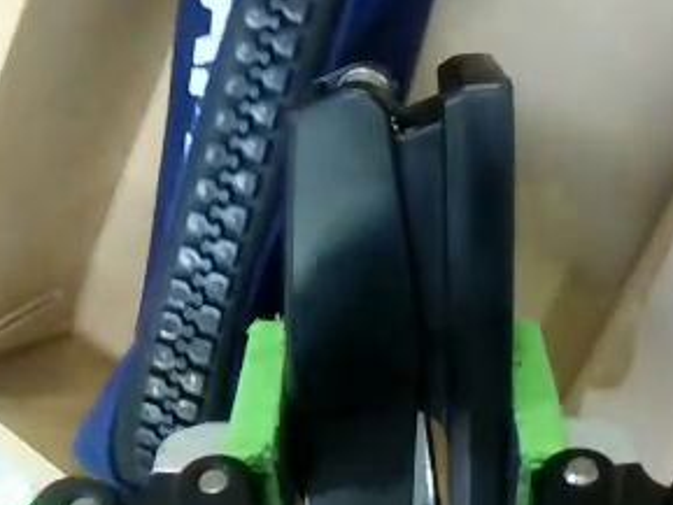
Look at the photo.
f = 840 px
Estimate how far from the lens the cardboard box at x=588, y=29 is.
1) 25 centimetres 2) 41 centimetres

1

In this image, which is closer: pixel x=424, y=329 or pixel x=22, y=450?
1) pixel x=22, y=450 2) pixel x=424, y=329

2

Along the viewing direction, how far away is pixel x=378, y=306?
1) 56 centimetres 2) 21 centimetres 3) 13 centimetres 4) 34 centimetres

3

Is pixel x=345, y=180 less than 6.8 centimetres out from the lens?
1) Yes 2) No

2

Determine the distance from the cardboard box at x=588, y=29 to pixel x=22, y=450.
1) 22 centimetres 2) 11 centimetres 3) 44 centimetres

1

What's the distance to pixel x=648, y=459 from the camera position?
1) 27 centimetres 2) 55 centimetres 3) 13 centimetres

1

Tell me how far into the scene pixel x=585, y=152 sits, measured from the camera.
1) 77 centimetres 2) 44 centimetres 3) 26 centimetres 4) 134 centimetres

3

